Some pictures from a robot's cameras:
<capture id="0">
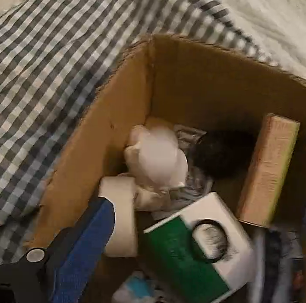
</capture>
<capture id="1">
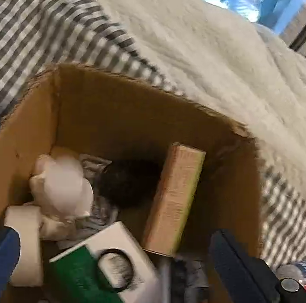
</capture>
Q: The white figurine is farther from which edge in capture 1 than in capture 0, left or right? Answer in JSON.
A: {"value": "right"}
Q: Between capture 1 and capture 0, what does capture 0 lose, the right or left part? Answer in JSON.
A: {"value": "right"}
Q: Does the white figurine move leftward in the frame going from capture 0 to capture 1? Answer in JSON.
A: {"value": "yes"}
